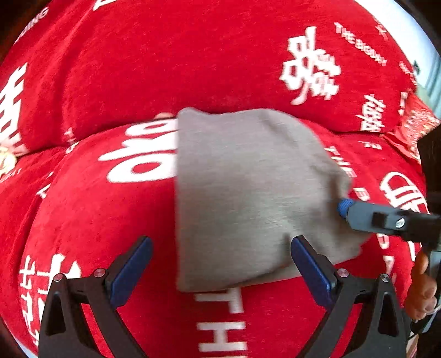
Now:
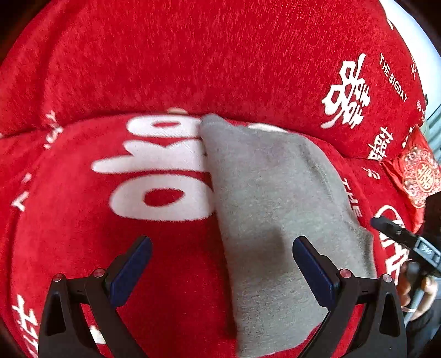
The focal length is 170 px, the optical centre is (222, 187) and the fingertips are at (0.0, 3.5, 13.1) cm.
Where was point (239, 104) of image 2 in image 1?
[208, 99]
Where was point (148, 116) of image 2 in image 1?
[141, 124]
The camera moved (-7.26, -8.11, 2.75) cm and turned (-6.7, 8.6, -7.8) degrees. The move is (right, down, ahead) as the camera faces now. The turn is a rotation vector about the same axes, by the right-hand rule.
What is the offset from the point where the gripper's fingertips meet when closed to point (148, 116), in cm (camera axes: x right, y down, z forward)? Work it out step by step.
Match in image 1: (141, 124)
Lens distortion: too large to triangulate
Estimated depth ≈ 24.7 cm
Right of the camera ≈ -12.3 cm
Down from the camera ≈ -11.9 cm
From the fingertips = (right, down, depth) - fingertips = (-12.3, -11.9, 24.7) - (0.0, 3.5, 13.1) = (-12.3, -15.4, 11.6) cm
Would the fingertips close on that exact spot? no
